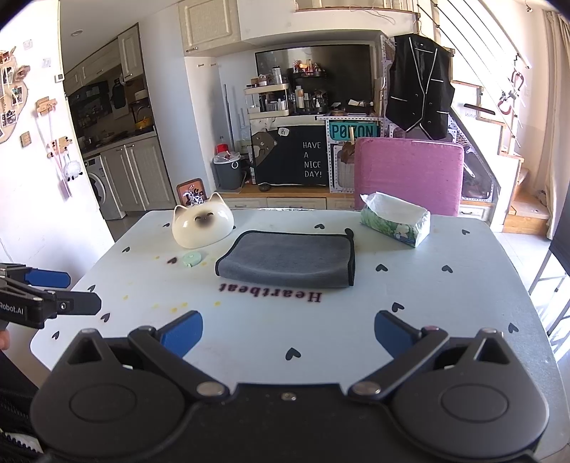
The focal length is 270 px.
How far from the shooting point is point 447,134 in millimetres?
1483

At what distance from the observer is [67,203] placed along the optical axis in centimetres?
92.1

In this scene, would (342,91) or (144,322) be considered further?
(342,91)

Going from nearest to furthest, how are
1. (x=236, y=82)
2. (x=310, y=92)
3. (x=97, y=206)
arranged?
1. (x=97, y=206)
2. (x=310, y=92)
3. (x=236, y=82)

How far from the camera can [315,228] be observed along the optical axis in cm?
71.4

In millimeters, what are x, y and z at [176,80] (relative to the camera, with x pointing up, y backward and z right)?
(1305, -1638, -895)

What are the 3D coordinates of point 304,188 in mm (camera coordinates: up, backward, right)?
(471, -2101, 114)

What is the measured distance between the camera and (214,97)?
2.020 meters

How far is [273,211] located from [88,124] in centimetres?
337.8

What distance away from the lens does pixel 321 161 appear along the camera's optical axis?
192.8 cm

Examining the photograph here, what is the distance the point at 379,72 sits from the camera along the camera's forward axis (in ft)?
5.126

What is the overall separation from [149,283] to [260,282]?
286mm

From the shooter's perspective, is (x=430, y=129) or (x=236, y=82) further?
(x=236, y=82)

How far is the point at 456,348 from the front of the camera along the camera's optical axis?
0.071 metres

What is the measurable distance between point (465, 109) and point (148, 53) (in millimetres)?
2451

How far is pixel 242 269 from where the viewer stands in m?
0.564

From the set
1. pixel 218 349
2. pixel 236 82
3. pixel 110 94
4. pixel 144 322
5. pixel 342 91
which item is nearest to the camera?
pixel 218 349

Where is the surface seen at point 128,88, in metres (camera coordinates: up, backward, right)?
(1.603, -1.952, -1.647)

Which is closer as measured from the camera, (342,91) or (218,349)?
(218,349)

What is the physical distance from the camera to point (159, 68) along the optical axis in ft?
5.200

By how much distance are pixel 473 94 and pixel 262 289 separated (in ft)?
6.177

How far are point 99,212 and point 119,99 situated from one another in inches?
82.32

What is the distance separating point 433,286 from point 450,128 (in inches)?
61.13
